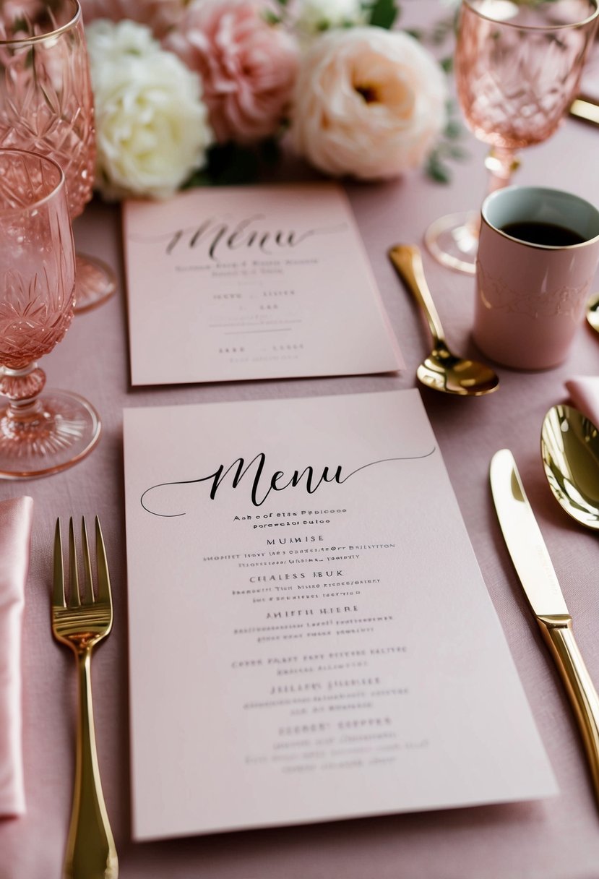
| shallower of the pink menu card at (x=311, y=622) and the peach flower at (x=368, y=103) | The pink menu card. |
| the spoon handle at (x=417, y=285) physical width | 1.1 cm. |
| approx. length of the white flower at (x=144, y=113) | 10.3 cm. |
| the pink menu card at (x=311, y=622) est. width | 15.9 cm. |
| estimated width of the peach flower at (x=368, y=103) | 9.7 cm. |
| the gold spoon at (x=440, y=355) z distance from camera | 66.2 cm. |
| the spoon handle at (x=417, y=285) depth value | 70.7 cm. |
